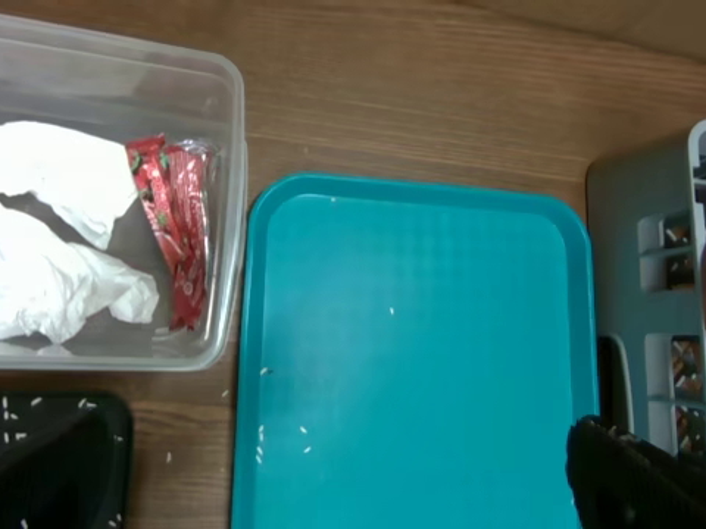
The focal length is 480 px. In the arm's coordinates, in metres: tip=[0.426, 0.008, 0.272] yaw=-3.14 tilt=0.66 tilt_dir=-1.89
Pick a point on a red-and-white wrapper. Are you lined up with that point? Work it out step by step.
Red-and-white wrapper: at (171, 221)
Spot straight below the gripper: (252, 367)
Error right in the picture ≈ -0.062 m
Error up in the picture ≈ 0.102 m
Picture right, in the arm's axes = (cos(yaw), sin(yaw)) = (cos(-3.14), sin(-3.14)) = (-1.000, -0.002)
Picture up, in the arm's axes = (-sin(yaw), cos(yaw)) = (0.002, -1.000)
Move = error right × picture right + error up × picture up = -0.062 × (-1.000, -0.002) + 0.102 × (0.002, -1.000) = (0.062, -0.102) m
Target = tip + move = (0.426, 0.008) + (0.062, -0.102) = (0.488, -0.094) m
Length of the move = √(0.062² + (-0.102)²) = 0.119 m
Lined up (within 0.02 m)? 0.119 ≥ 0.02, so no
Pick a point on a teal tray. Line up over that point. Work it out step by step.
Teal tray: at (297, 431)
Spot straight below the gripper: (252, 367)
Error right in the picture ≈ 0.036 m
Error up in the picture ≈ -0.047 m
Picture right, in the arm's axes = (cos(yaw), sin(yaw)) = (cos(-3.14), sin(-3.14)) = (-1.000, -0.002)
Picture up, in the arm's axes = (-sin(yaw), cos(yaw)) = (0.002, -1.000)
Move = error right × picture right + error up × picture up = 0.036 × (-1.000, -0.002) + (-0.047) × (0.002, -1.000) = (-0.036, 0.047) m
Target = tip + move = (0.426, 0.008) + (-0.036, 0.047) = (0.390, 0.055) m
Length of the move = √((-0.036)² + 0.047²) = 0.059 m
Lined up already (within 0.02 m)? 0.059 ≥ 0.02, so no
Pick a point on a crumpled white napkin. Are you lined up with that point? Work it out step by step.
Crumpled white napkin: at (18, 221)
Spot straight below the gripper: (252, 367)
Error right in the picture ≈ -0.157 m
Error up in the picture ≈ 0.095 m
Picture right, in the arm's axes = (cos(yaw), sin(yaw)) = (cos(-3.14), sin(-3.14)) = (-1.000, -0.002)
Picture up, in the arm's axes = (-sin(yaw), cos(yaw)) = (0.002, -1.000)
Move = error right × picture right + error up × picture up = -0.157 × (-1.000, -0.002) + 0.095 × (0.002, -1.000) = (0.157, -0.095) m
Target = tip + move = (0.426, 0.008) + (0.157, -0.095) = (0.583, -0.087) m
Length of the move = √(0.157² + (-0.095)²) = 0.184 m
Lined up (within 0.02 m)? 0.184 ≥ 0.02, so no
